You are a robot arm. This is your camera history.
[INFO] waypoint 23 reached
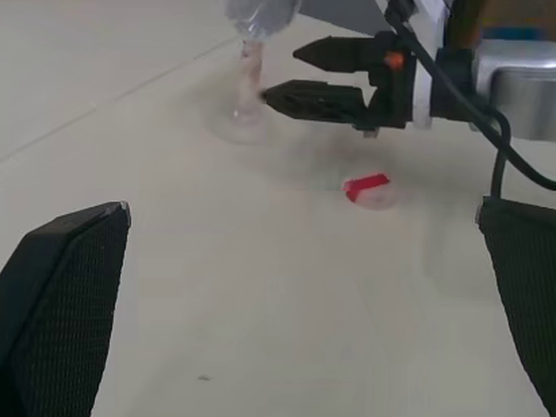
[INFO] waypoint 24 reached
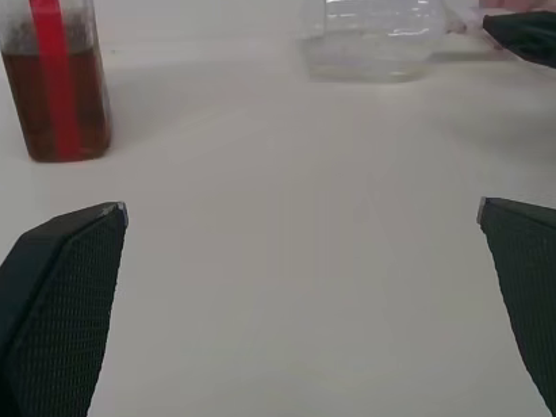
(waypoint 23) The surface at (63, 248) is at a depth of 7 centimetres.
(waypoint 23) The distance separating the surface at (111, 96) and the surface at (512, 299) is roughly 41 centimetres.
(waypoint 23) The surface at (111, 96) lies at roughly 45 centimetres from the camera.
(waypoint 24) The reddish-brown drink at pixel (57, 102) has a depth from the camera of 24 centimetres.
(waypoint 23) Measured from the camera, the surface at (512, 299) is 9 centimetres away.
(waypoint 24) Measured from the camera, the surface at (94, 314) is 8 centimetres away.
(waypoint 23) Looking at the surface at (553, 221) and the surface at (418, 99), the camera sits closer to the surface at (553, 221).
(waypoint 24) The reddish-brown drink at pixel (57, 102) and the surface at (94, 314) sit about 19 centimetres from each other.
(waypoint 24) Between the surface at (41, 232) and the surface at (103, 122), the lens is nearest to the surface at (41, 232).
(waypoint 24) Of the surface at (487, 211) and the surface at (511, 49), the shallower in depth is the surface at (487, 211).
